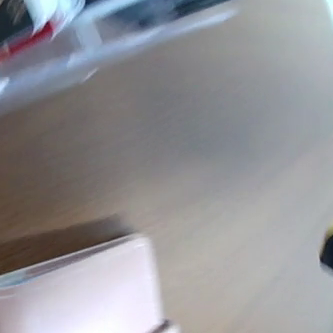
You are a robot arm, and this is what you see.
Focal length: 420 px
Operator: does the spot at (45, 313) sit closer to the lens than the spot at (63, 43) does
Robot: yes
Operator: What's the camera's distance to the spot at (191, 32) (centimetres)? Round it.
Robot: about 23 centimeters
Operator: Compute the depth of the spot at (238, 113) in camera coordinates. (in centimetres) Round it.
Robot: about 26 centimeters
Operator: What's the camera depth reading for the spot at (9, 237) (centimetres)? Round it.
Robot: about 14 centimeters
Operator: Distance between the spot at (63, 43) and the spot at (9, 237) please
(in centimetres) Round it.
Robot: about 8 centimeters
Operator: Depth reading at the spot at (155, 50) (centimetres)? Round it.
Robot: about 21 centimeters
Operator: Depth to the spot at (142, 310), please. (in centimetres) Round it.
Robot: about 16 centimeters
